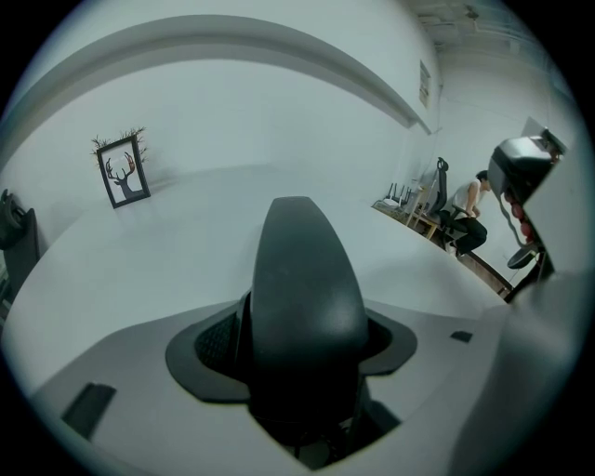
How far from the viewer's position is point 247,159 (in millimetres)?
657

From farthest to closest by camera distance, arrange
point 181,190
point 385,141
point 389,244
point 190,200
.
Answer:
point 385,141
point 181,190
point 190,200
point 389,244

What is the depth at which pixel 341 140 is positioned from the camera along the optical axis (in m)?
0.857

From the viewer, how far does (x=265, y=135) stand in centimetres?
63.0

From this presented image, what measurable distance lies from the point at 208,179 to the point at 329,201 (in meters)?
0.434

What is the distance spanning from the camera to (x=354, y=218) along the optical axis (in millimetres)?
243

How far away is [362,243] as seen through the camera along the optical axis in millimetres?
183

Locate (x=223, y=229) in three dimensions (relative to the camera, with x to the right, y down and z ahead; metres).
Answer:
(-0.112, -0.011, 0.201)

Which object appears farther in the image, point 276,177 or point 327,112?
point 327,112

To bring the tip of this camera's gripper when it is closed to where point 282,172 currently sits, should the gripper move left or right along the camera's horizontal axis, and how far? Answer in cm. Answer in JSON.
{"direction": "left", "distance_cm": 6.7}

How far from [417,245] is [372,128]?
4.099ft

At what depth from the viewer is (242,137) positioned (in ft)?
1.907

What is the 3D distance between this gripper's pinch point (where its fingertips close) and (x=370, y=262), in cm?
9.1

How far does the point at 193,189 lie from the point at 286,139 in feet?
1.901

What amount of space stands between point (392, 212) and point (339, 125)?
994 millimetres

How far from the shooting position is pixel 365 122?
0.851 meters

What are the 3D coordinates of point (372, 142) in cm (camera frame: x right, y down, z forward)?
(65.2, -80.8, 99.4)

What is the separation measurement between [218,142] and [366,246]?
74.6 centimetres

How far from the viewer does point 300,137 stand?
2.364ft

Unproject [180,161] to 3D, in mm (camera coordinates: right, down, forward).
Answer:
(-535, -346, 492)

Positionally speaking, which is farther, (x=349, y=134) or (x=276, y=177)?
(x=349, y=134)

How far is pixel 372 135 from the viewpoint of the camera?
3.113ft

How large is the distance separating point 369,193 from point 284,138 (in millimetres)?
1057

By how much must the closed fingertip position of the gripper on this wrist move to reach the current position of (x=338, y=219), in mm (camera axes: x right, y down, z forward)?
(65, -82, 126)

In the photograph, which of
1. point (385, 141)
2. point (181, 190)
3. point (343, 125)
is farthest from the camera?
point (385, 141)

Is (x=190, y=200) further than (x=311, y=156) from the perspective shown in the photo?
No
